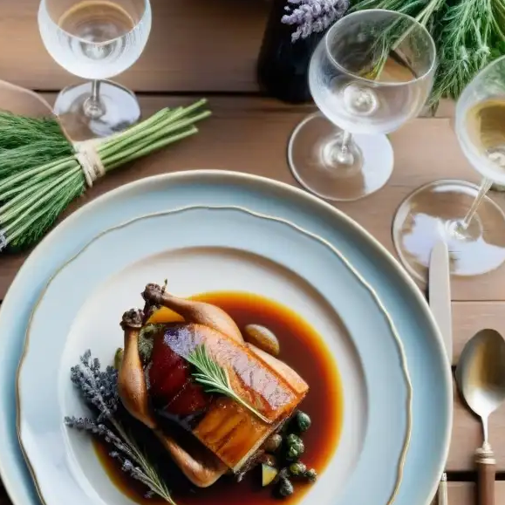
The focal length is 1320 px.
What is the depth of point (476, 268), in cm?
95.7
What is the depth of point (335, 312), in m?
0.911
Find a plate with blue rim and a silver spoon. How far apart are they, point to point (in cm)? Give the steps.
Plate with blue rim: pixel (236, 239), depth ≈ 92.5 cm
Silver spoon: pixel (483, 401), depth ≈ 91.5 cm
Gap in the image plane ≈ 20.5 cm
Depth gap = 92.5 − 91.5 = 1.0 cm
Straight-line distance = √(gap in the image plane² + depth gap²) = √(20.5² + 1.0²) = 20.5 cm
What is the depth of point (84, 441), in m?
0.885
